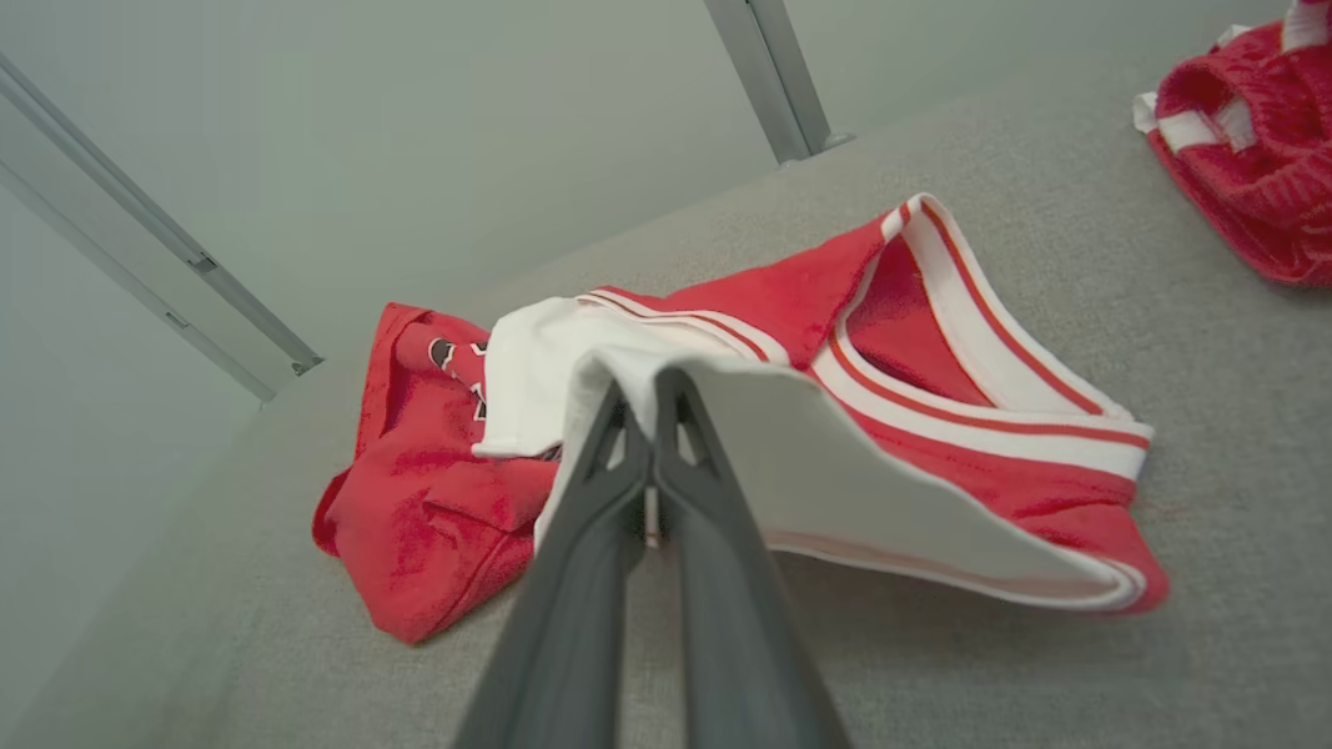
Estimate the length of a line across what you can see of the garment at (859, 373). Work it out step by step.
True size ≈ 24.3 cm
Opposite edges: (538, 302), (1150, 438)
Size in the image = √((1150 - 538)² + (438 - 302)²) = 627 px
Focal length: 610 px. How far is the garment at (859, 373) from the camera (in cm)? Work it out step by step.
Distance from the camera = focal length · true size / size in the image = 610 · 24.3 / 627 = 23.6 cm
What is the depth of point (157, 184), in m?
0.952
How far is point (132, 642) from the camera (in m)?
0.410
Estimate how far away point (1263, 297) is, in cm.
17.7
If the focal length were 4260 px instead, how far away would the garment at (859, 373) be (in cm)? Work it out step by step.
Distance from the camera = focal length · true size / size in the image = 4260 · 24.3 / 627 = 165.1 cm
